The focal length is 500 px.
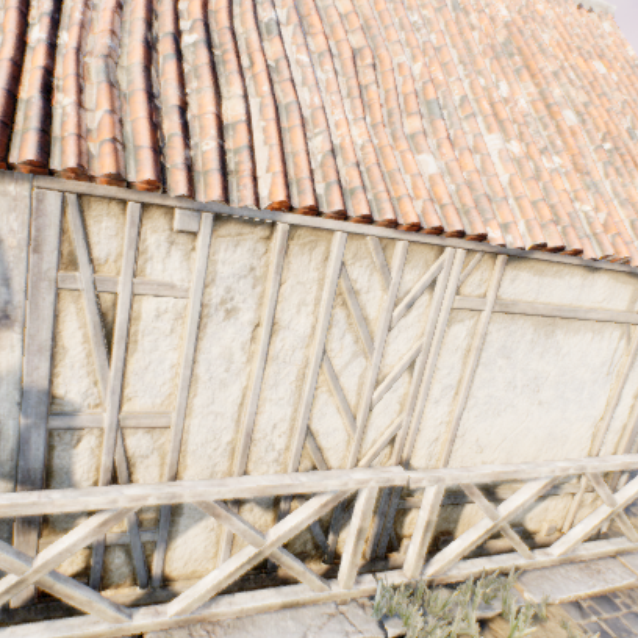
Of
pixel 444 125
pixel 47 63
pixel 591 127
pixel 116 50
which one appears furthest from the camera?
pixel 591 127

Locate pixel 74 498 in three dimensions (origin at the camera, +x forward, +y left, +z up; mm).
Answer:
(2831, 1396, -1008)

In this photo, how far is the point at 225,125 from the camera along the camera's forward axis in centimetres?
307

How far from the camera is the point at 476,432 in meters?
4.40

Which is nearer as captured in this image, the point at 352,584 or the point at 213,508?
the point at 213,508

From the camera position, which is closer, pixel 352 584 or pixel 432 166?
pixel 432 166

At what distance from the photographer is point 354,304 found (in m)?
3.47

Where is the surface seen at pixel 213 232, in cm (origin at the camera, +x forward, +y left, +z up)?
(295, 64, 53)

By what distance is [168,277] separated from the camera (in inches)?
116

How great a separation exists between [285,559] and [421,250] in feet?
7.78

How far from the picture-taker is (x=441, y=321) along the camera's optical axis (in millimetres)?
3805

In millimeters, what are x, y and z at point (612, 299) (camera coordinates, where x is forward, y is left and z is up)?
(4491, -2538, 186)

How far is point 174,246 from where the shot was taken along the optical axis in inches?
114

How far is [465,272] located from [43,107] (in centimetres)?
294

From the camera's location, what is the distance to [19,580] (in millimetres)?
2871

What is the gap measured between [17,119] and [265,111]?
144cm

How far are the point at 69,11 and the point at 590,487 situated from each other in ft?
19.7

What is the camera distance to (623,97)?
5.63 meters

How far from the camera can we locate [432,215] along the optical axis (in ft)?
11.1

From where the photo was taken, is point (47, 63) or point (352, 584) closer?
point (47, 63)

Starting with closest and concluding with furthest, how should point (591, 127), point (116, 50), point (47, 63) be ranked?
point (47, 63) < point (116, 50) < point (591, 127)

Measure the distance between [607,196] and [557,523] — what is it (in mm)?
3237

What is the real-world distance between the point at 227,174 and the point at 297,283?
83cm
